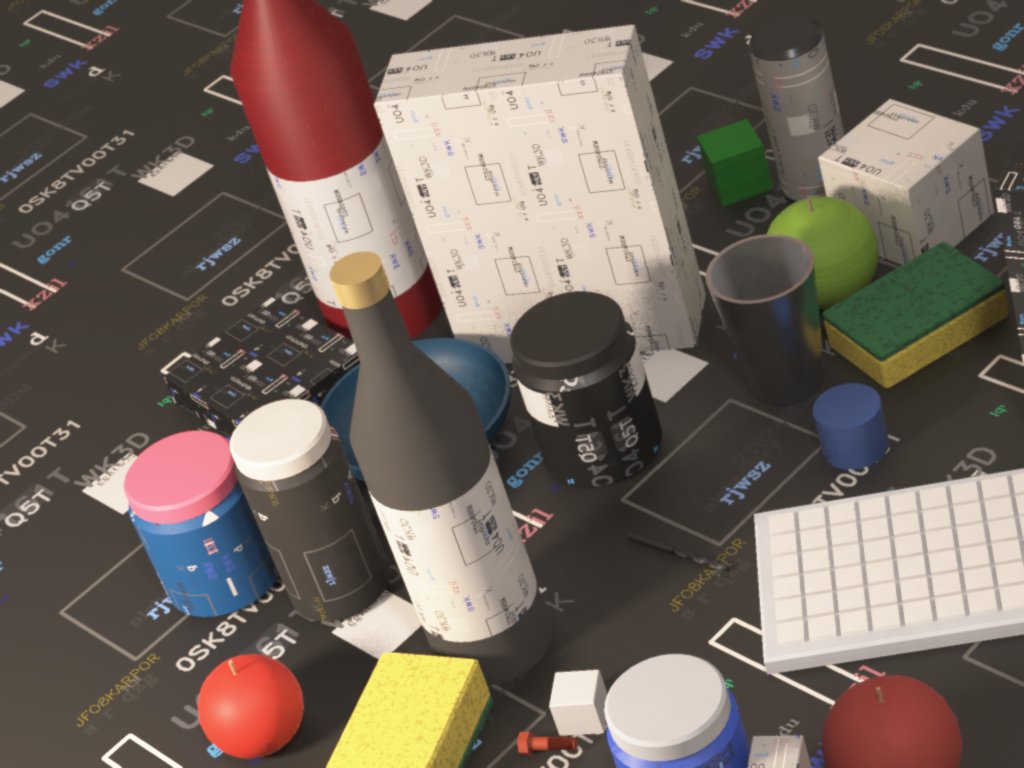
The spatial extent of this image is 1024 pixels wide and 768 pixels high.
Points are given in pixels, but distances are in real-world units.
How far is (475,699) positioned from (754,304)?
31.5cm

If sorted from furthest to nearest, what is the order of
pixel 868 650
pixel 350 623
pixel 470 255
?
pixel 470 255, pixel 350 623, pixel 868 650

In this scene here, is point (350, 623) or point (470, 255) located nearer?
point (350, 623)

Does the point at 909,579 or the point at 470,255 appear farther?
the point at 470,255

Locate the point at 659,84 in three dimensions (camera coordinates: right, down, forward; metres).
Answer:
(0.118, -0.240, 2.028)

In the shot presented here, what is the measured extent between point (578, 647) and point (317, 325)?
39.5 centimetres

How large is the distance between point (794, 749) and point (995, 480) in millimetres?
296

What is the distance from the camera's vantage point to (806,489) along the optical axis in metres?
1.623

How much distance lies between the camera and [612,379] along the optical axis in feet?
5.318

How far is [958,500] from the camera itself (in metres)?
1.555

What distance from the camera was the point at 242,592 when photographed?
165.8cm

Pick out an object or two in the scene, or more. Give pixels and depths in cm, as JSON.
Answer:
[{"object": "jar", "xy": [198, 525], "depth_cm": 161.8}, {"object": "cup", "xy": [771, 315], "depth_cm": 162.9}]

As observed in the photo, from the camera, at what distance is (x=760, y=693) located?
149.8cm

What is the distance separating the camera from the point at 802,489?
1624 millimetres

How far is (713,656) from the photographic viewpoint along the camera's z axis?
153.1 cm

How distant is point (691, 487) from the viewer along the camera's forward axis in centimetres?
165.2

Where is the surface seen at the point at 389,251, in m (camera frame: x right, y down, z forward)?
(-0.087, -0.095, 1.808)

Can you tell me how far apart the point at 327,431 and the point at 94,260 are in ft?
1.757
